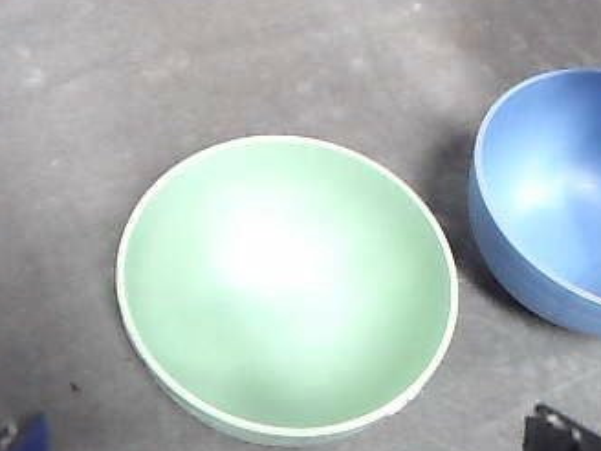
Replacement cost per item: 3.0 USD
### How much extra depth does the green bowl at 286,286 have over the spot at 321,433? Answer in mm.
109 mm

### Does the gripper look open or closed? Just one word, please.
Open

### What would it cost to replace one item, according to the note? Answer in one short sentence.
Replacing one item would cost 3.0 USD.

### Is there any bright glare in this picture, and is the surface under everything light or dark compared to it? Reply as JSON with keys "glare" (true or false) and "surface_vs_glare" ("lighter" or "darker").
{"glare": true, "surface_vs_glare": "darker"}

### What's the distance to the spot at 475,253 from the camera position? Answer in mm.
468 mm

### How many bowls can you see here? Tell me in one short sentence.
There are two bowls in view.

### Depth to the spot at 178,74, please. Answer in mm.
523 mm

